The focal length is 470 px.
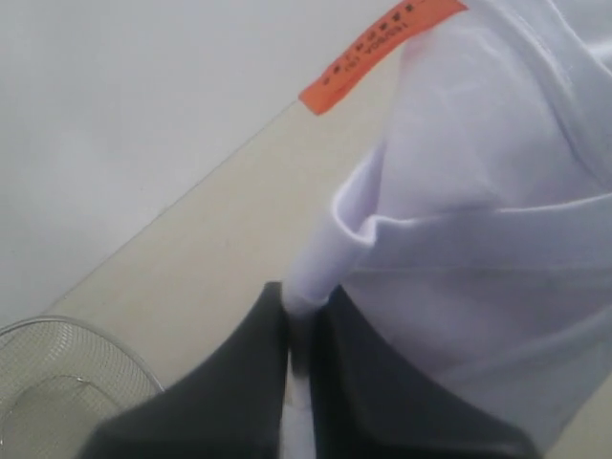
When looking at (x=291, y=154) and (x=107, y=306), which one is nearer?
(x=107, y=306)

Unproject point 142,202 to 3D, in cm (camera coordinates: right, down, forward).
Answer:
(-22.5, -0.9, 65.7)

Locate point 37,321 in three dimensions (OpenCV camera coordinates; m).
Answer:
(-0.332, 0.141, 0.594)

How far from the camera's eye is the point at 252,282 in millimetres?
618

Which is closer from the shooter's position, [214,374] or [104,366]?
[214,374]

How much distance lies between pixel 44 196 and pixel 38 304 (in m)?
0.16

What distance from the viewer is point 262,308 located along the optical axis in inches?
3.80

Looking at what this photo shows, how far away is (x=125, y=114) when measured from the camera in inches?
21.88

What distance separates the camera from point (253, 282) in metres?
0.62

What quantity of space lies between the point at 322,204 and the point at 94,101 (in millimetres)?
327

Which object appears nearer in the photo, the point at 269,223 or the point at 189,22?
the point at 189,22

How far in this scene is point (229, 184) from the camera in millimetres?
725

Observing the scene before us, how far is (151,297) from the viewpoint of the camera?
61.8cm

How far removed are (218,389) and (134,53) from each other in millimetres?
527

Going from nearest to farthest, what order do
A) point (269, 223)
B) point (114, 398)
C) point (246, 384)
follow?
point (246, 384) → point (114, 398) → point (269, 223)

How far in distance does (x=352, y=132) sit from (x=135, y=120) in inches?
13.62

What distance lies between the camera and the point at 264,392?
6.5 cm

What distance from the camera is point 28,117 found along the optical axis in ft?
1.53

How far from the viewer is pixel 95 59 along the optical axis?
0.49 m

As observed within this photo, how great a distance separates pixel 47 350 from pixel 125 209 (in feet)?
0.64

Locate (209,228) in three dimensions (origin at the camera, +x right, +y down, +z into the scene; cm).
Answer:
(-13.6, 2.8, 67.8)

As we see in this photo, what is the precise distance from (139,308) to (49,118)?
25.8cm

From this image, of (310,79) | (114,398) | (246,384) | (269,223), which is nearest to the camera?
(246,384)
